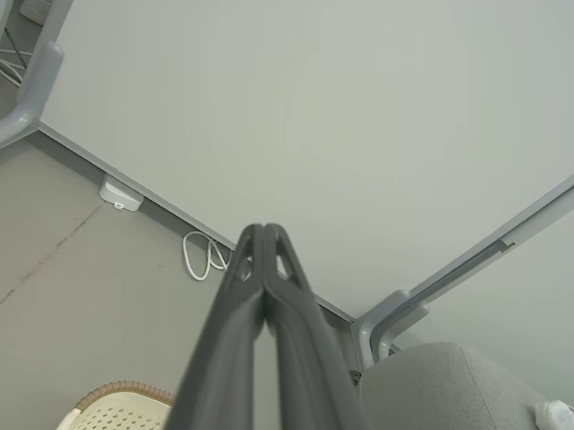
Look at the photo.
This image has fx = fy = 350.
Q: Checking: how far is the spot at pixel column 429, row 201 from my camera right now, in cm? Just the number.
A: 78.4
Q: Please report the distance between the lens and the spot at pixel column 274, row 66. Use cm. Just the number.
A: 63.9
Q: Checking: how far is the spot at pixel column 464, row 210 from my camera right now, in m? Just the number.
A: 0.794
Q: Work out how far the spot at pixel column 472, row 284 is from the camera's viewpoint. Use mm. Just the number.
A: 910
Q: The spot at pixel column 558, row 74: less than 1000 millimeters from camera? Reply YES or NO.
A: YES
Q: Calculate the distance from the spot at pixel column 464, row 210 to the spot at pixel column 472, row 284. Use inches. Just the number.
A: 9.3
